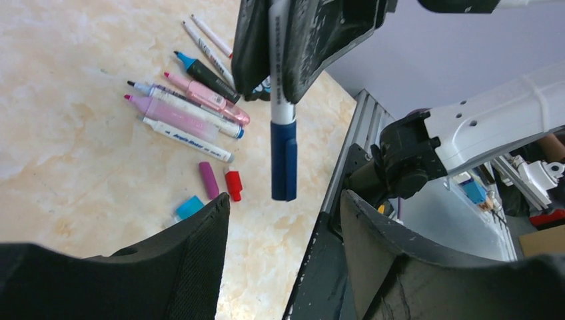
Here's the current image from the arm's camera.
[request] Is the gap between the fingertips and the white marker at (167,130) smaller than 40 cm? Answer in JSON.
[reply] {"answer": true}
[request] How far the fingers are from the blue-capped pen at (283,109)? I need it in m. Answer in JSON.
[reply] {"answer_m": 0.057}
